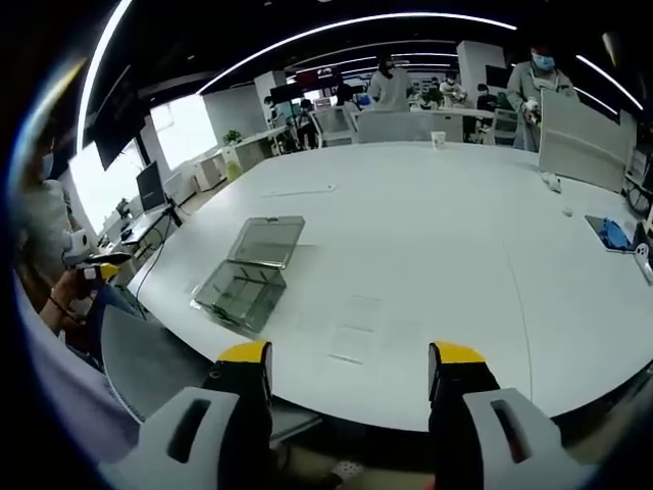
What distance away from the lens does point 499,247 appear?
34.8cm

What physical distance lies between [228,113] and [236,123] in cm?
38.8

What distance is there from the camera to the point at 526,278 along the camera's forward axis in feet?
0.908

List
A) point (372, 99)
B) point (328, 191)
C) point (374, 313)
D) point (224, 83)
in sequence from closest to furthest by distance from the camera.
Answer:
point (374, 313), point (328, 191), point (372, 99), point (224, 83)

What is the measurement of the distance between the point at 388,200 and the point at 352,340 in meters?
0.396

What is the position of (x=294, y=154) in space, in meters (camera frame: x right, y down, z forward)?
(-0.314, -0.609, 1.270)

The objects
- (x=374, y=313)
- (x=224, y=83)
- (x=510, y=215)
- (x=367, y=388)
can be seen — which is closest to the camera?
(x=367, y=388)

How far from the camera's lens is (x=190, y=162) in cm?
383.3

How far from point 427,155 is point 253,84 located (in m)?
6.880

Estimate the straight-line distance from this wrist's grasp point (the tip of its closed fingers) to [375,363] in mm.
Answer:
157

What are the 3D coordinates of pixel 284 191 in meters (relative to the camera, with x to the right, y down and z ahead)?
(-0.224, -0.219, 0.775)

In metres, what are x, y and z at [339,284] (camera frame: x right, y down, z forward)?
(-0.007, 0.062, 0.372)

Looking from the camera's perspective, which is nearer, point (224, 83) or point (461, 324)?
point (461, 324)

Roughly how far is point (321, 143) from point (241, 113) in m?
4.418

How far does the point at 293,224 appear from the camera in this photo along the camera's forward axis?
430 millimetres

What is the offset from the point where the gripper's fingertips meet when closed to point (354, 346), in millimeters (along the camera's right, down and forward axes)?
(5, 80, 148)

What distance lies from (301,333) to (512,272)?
1.246ft

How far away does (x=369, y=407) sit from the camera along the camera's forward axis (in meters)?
0.204

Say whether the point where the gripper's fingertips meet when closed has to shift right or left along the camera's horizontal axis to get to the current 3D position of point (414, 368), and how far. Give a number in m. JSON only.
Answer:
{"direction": "right", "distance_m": 0.080}

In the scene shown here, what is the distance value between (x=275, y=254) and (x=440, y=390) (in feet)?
1.241

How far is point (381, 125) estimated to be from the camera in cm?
105.5

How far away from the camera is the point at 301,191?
0.734 m

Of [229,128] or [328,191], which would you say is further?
[229,128]

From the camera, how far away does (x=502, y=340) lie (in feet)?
0.717

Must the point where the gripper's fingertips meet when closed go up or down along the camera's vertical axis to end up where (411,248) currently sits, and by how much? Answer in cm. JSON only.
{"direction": "up", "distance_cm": 5.6}

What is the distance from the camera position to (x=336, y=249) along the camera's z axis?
1.467ft
